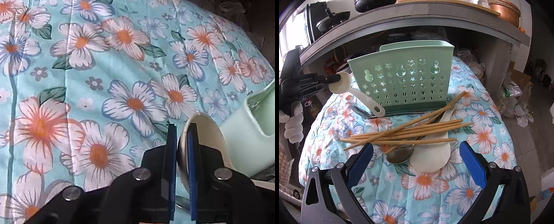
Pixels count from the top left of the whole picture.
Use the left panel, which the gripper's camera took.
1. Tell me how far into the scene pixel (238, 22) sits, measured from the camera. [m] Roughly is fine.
The depth is 0.69 m.
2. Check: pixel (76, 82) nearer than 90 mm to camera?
No
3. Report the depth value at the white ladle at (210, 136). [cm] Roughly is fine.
That's 13 cm.
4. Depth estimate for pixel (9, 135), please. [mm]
Roughly 167 mm.
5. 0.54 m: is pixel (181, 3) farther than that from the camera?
No
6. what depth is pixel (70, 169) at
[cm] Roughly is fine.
Looks like 17 cm.
